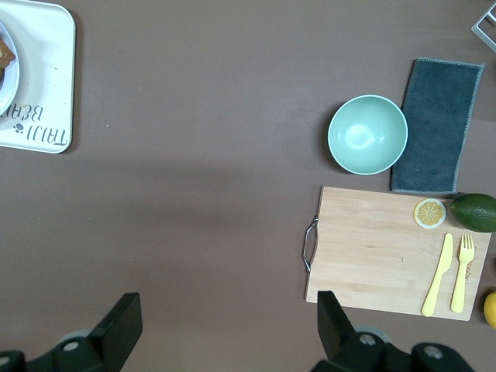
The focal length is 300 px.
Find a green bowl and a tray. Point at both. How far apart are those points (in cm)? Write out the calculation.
Green bowl: pixel (367, 136), depth ≈ 54.6 cm
Tray: pixel (374, 257), depth ≈ 58.0 cm
Offset in the image plane ≈ 23.2 cm
Depth offset = 58.0 − 54.6 = 3.4 cm
Total distance = √(offset in the image plane² + depth offset²) = √(23.2² + 3.4²) = 23.4 cm
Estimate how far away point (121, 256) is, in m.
0.613
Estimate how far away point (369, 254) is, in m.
0.579
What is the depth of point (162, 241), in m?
0.604
